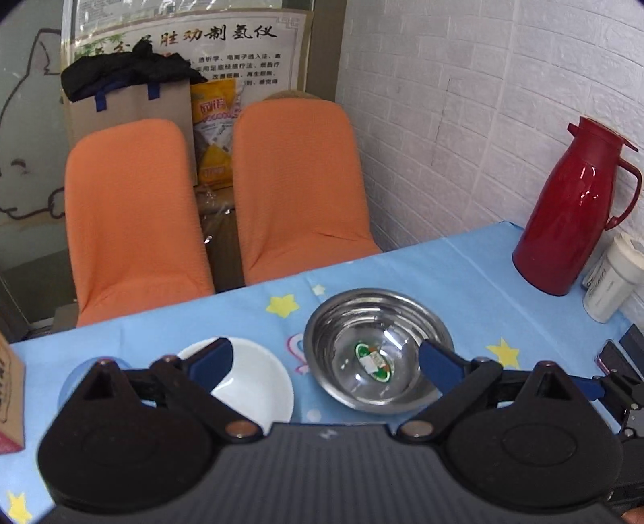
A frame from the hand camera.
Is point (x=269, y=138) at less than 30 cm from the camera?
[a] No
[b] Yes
[a] No
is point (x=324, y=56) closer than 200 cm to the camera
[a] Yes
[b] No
[a] Yes
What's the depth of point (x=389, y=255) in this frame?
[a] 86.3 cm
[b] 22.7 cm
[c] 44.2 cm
[c] 44.2 cm
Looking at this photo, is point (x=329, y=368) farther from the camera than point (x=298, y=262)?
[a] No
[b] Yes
[a] No
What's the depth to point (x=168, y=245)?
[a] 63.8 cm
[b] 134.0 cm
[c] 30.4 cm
[a] 63.8 cm
